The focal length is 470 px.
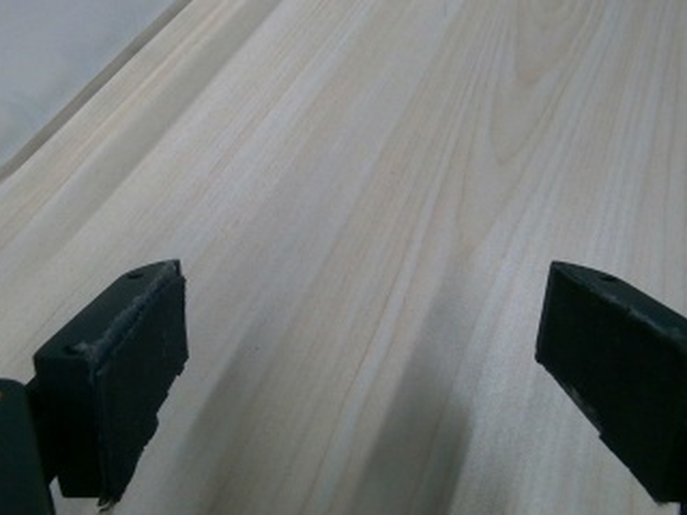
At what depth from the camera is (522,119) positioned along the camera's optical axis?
17.7cm

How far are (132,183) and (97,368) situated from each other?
9.5 centimetres

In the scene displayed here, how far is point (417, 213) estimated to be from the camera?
0.151m

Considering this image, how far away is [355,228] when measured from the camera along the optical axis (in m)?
0.146

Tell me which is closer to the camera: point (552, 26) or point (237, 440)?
point (237, 440)

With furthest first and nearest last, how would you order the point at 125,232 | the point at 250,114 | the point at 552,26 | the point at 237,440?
1. the point at 552,26
2. the point at 250,114
3. the point at 125,232
4. the point at 237,440

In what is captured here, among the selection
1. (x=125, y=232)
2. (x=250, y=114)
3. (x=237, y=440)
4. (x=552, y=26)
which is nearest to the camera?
(x=237, y=440)

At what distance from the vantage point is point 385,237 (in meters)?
0.146

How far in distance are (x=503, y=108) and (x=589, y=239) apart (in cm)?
5.9

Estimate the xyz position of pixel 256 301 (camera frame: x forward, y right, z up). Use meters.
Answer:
(0.130, -0.025, -0.012)

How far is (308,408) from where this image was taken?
4.70 inches

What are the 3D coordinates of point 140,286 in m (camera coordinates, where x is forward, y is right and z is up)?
(0.079, -0.035, -0.005)

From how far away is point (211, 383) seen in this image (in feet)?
0.389

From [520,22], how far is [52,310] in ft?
0.691

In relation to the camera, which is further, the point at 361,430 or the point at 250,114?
the point at 250,114

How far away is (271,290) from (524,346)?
0.074 metres

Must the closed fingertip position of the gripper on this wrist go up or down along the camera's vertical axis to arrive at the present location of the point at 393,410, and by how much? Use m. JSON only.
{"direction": "down", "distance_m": 0.034}

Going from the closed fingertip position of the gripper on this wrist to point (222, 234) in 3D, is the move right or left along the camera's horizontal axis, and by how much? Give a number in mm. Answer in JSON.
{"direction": "left", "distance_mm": 41}

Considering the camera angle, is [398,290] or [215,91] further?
[215,91]

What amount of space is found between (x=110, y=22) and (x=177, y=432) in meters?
0.127

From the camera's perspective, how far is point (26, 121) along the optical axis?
0.129 metres

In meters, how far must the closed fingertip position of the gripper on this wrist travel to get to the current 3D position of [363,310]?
0.023

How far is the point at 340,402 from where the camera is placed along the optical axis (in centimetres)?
12.1

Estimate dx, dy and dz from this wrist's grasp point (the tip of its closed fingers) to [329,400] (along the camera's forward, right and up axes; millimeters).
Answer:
(8, -9, -31)

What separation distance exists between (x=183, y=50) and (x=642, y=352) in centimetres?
17.1

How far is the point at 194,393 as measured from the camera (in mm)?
117

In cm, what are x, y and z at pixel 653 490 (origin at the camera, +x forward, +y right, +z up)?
(7.0, 4.6, -3.4)
